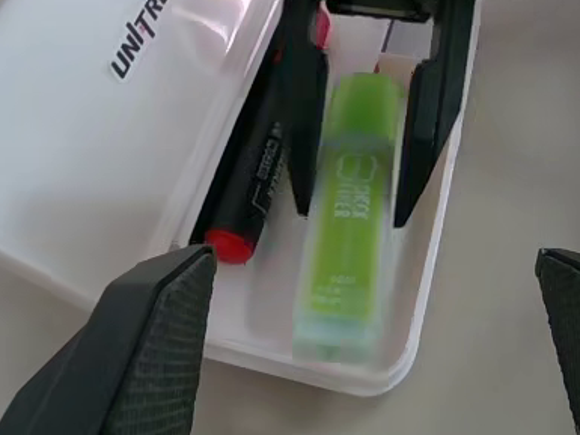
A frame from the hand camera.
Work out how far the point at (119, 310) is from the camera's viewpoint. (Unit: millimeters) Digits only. 75
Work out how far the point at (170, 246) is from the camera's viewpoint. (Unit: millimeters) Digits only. 215
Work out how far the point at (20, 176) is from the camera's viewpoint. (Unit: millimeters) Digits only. 179
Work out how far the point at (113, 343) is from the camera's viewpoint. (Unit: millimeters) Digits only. 69
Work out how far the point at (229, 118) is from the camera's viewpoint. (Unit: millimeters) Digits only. 238
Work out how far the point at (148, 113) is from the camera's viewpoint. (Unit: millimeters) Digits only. 215
